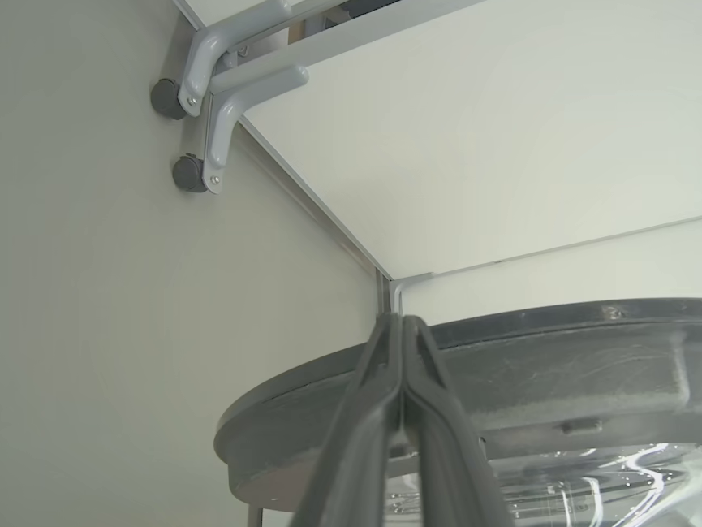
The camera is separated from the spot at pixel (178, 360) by 60 cm.
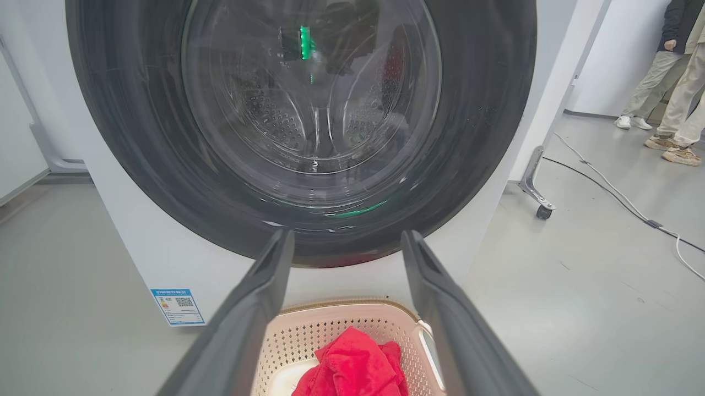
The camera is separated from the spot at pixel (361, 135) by 37 cm.
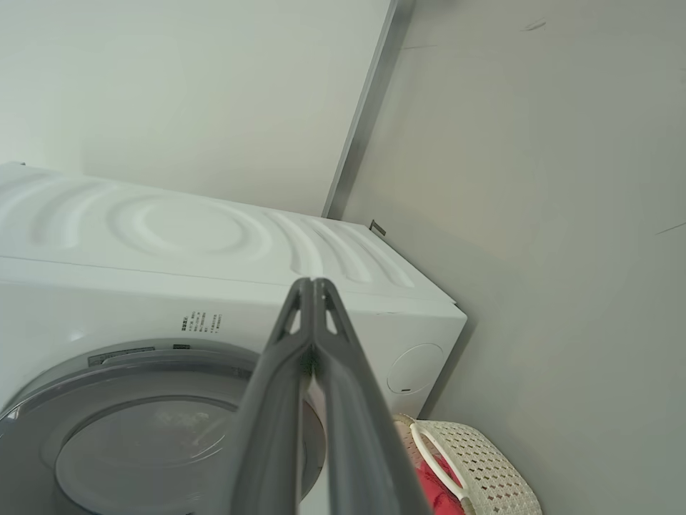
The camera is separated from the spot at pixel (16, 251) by 29 cm.
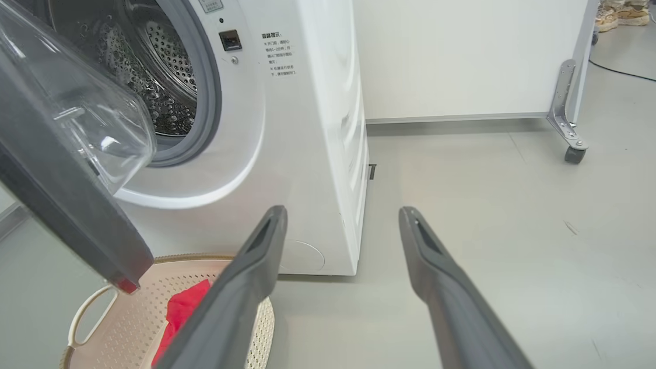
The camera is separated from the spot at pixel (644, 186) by 64 cm.
